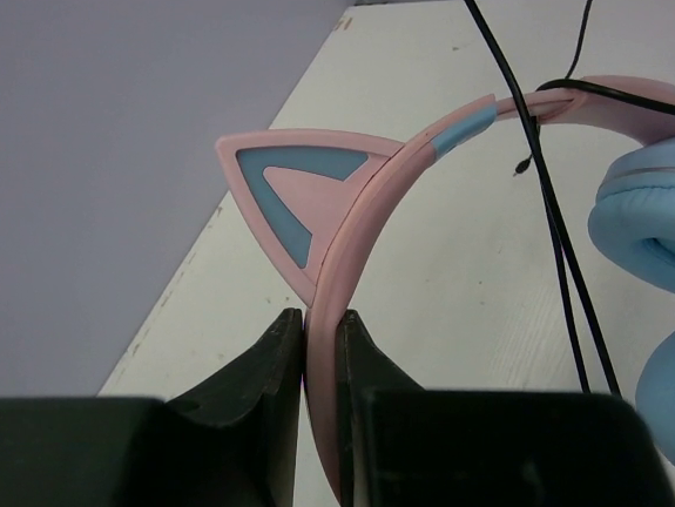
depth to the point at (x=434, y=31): 699 mm.
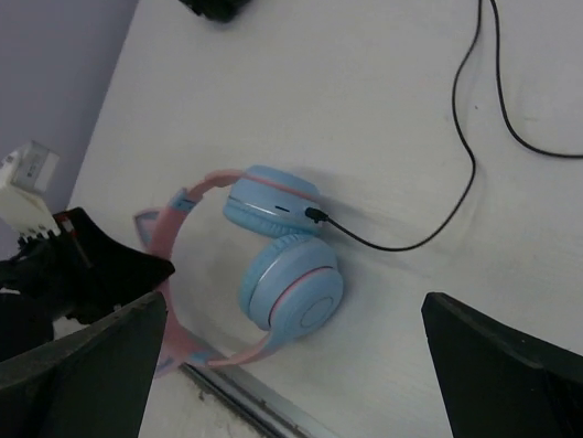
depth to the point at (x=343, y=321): 359 mm.
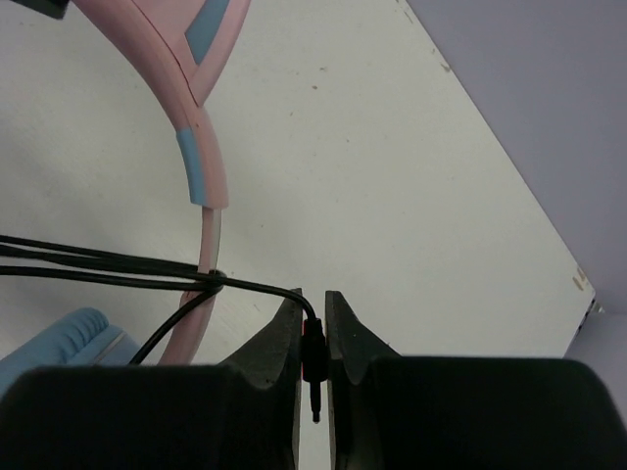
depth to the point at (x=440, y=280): 489 mm.
